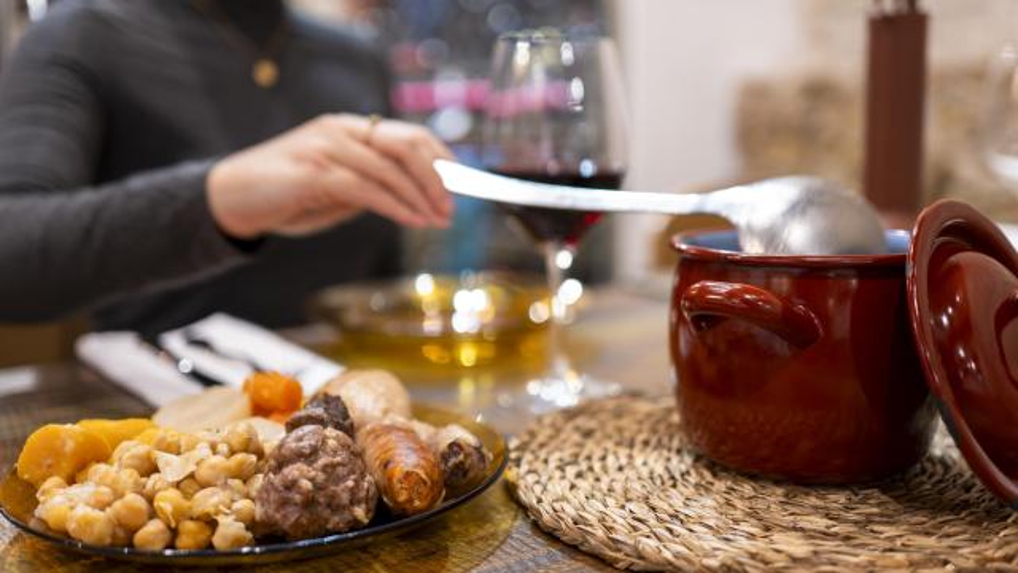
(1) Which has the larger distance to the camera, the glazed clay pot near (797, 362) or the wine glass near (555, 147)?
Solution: the wine glass
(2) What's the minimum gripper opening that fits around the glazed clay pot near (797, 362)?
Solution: 0.146 meters
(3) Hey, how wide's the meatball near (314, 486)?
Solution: 0.054 meters
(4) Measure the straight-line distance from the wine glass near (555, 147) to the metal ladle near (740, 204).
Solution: 0.196 meters
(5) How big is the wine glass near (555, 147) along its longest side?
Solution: 0.245 meters
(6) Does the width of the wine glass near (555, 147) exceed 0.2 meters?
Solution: no
